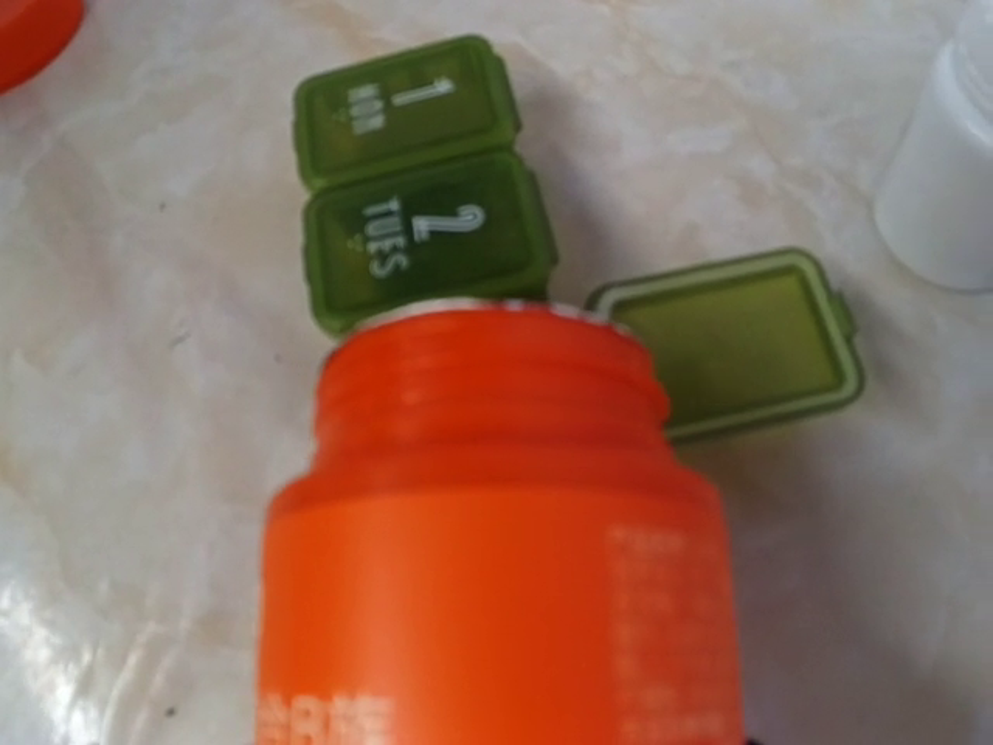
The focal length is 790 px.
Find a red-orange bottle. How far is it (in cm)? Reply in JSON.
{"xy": [498, 567], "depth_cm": 6.2}
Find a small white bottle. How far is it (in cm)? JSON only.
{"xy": [936, 194], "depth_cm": 12.4}
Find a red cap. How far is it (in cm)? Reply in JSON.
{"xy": [36, 27], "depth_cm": 19.3}
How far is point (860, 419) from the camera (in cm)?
13.3
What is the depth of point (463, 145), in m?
0.137
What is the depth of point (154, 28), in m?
0.201
